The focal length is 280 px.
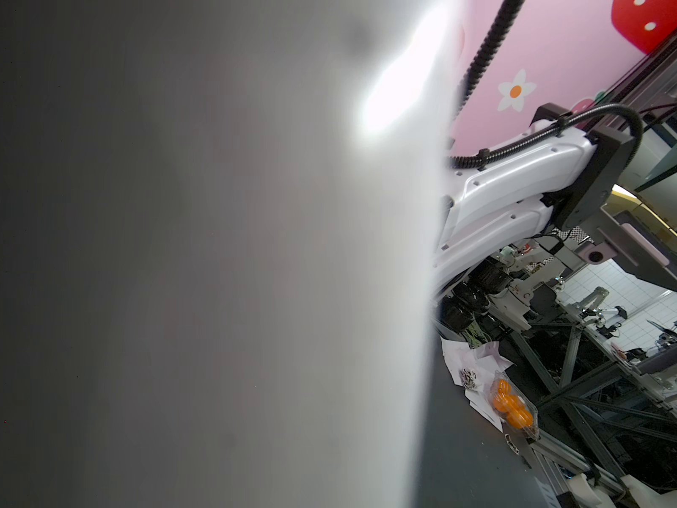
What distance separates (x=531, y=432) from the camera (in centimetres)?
56.9

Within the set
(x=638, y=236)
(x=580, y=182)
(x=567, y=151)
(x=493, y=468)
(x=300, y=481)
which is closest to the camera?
(x=300, y=481)

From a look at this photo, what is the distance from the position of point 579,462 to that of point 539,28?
2.484 ft

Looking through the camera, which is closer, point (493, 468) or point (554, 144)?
point (554, 144)

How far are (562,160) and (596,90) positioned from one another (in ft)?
1.09

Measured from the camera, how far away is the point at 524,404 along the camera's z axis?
1.987 feet

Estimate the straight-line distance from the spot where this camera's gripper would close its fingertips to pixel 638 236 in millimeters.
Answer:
652

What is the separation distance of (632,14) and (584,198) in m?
0.34

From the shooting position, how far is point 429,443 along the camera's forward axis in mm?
409

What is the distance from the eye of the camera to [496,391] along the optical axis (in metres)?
0.60

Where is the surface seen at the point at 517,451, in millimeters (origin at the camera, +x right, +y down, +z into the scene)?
(312, 328, 534)

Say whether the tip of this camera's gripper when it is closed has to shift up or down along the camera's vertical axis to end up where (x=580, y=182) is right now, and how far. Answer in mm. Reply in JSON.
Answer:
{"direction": "up", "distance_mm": 130}

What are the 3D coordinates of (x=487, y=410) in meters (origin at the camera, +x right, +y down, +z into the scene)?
(0.277, 0.279, 0.568)

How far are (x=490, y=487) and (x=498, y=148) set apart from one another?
0.43 meters

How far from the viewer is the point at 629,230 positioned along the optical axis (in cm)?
52.6

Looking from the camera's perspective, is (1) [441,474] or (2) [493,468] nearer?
(1) [441,474]

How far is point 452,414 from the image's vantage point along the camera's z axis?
49.2 cm

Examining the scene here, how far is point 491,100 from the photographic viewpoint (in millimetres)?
556

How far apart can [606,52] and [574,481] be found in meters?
0.70

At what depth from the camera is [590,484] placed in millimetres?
613

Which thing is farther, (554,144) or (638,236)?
(638,236)

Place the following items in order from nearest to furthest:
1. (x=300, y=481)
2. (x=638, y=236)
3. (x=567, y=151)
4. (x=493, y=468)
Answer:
(x=300, y=481) → (x=567, y=151) → (x=493, y=468) → (x=638, y=236)

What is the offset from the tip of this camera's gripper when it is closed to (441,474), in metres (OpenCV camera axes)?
(0.145, 0.218, 0.291)

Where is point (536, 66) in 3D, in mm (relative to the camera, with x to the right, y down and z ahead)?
(325, -291, 527)

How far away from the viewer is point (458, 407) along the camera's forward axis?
52.0 centimetres

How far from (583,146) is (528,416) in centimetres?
48.7
